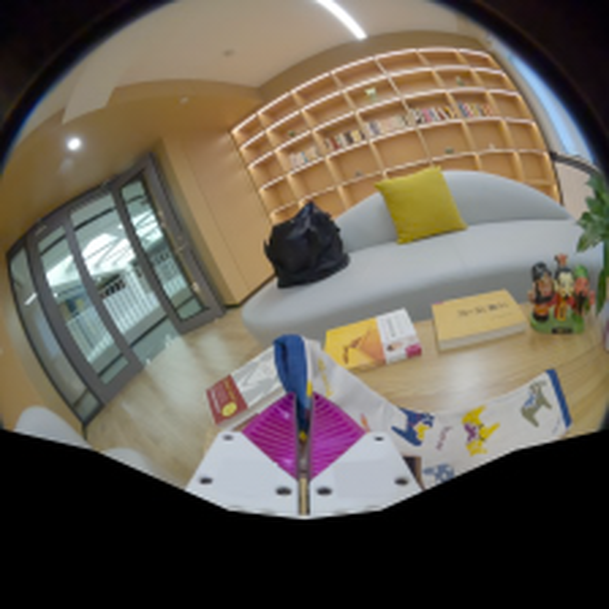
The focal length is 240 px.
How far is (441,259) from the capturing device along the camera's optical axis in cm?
82.0

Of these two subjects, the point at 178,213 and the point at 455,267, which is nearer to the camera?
the point at 455,267

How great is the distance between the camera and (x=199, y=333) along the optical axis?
245.4 cm

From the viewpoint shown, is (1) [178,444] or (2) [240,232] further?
(2) [240,232]

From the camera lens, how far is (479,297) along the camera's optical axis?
1.390 feet

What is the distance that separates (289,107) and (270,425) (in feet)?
10.357

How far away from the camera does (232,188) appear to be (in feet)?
8.270

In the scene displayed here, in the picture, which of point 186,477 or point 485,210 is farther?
point 485,210

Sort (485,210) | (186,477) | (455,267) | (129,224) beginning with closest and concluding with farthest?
(455,267), (186,477), (485,210), (129,224)

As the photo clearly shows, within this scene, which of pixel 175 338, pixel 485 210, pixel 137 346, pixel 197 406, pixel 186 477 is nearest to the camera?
pixel 186 477

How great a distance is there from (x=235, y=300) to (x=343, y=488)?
263.5 cm

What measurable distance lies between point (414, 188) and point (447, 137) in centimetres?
168.4

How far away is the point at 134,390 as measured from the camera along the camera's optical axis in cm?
181.0

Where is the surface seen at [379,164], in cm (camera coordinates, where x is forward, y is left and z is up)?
(218.3, -81.2, 151.9)

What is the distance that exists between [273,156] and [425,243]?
252.8 centimetres

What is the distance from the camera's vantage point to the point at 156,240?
7.719 ft

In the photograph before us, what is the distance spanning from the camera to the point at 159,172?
6.547 ft

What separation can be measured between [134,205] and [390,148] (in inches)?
118.57

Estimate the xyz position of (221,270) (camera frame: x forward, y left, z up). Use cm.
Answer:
(242.5, 89.0, 35.5)

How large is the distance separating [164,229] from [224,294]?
1.086m

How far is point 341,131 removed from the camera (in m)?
2.220

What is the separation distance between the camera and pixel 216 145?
228.9 cm

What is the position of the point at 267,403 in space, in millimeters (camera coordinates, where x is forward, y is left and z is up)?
(446, 75, -201)
